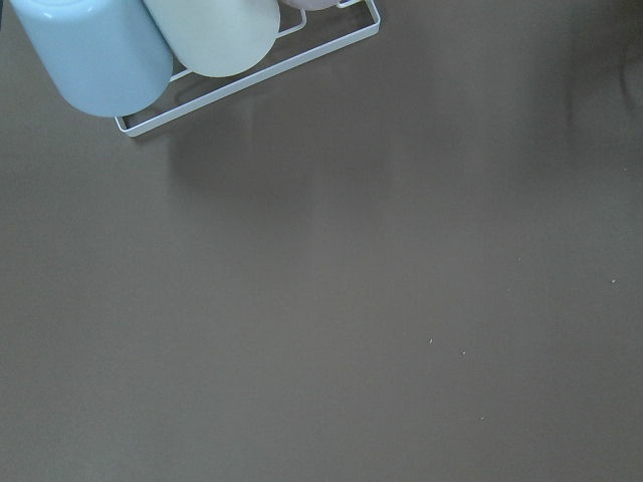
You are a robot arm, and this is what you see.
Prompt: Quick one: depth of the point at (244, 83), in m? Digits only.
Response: 0.381

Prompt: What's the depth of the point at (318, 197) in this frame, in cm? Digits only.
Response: 37.7

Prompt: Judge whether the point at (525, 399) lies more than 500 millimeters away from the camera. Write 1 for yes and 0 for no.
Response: 0

